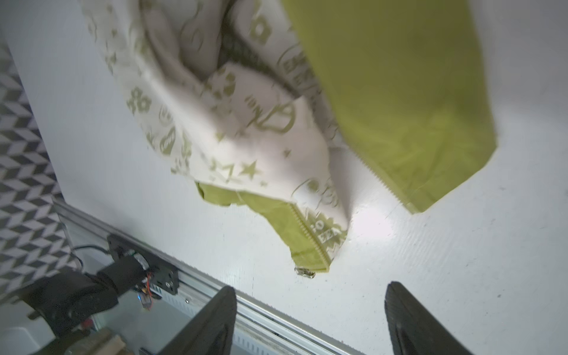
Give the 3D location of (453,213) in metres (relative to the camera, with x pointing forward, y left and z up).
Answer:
(0.191, -0.150, -0.028)

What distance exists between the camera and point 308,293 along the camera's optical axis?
0.943ft

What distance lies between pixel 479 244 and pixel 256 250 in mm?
265

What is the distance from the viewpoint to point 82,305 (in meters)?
0.310

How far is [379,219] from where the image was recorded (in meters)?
0.221

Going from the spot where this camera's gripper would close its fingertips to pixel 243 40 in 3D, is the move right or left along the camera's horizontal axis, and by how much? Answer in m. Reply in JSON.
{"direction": "left", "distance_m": 0.049}

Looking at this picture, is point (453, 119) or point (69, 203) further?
point (69, 203)

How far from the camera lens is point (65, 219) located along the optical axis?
53.7 cm

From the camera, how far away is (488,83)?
16.0 cm

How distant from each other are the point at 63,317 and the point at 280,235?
1.144 ft

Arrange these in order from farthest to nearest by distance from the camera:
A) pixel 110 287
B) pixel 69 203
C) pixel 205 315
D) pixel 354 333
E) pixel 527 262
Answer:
pixel 69 203
pixel 110 287
pixel 354 333
pixel 527 262
pixel 205 315

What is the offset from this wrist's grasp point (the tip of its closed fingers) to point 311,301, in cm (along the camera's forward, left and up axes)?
(19.4, -2.1, -11.2)

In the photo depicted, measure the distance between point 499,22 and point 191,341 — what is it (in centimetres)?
26.1

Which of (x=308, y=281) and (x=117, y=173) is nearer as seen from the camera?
(x=308, y=281)

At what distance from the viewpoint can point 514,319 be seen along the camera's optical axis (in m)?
0.193

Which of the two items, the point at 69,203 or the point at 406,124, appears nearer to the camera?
the point at 406,124

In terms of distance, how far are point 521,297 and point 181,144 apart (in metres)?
0.343

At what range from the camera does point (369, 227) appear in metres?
0.227

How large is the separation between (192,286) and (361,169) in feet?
1.278

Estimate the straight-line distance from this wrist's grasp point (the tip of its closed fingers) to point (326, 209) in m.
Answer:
0.105

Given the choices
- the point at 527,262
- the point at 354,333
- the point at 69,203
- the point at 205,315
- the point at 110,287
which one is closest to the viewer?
the point at 205,315

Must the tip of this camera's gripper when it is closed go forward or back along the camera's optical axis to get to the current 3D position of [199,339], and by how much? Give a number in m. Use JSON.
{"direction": "back", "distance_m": 0.024}

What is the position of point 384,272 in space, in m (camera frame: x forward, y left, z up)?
(0.234, -0.103, -0.099)

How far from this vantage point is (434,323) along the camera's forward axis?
2.50 inches

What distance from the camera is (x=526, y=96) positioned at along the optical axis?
152 millimetres

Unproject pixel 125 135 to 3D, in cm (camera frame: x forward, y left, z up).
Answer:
(35.0, 30.4, 7.7)

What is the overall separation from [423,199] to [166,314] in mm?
570
